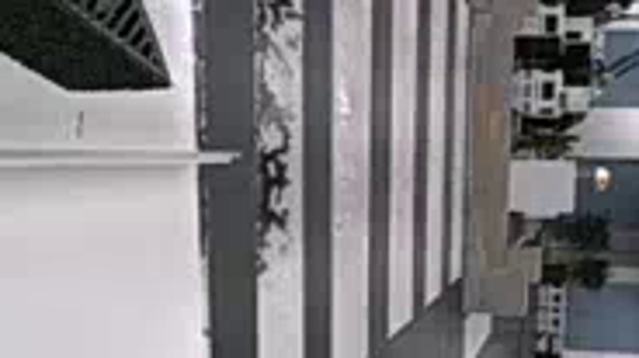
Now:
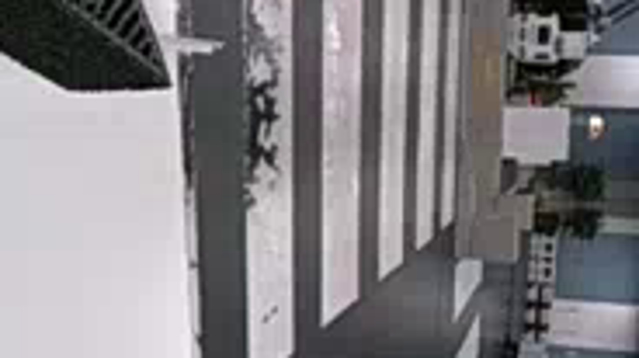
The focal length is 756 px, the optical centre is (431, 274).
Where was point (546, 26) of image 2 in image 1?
[551, 81]
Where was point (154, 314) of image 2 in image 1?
out of view
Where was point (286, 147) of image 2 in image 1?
[297, 210]
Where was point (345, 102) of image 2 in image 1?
[354, 164]
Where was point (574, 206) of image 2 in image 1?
[582, 257]
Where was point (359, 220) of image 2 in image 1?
[369, 279]
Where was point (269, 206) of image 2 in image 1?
[280, 270]
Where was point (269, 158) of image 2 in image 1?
[280, 222]
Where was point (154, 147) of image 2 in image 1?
[177, 255]
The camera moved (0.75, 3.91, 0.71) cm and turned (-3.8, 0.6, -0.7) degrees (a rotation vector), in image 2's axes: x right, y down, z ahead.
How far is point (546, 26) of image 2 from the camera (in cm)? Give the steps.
Match in image 1: (551, 81)
Lens distortion: small
With the camera's turn undone = (551, 81) rotated by (3.8, -0.6, 0.7) degrees = (548, 28)
Disparity in x = 548 - 546 = 2 px, too small to triangulate
Depth by eye ≈ 865.9 cm
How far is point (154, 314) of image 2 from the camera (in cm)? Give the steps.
Match in image 1: out of view, so can't triangulate
Depth by eye ≈ 57.4 cm
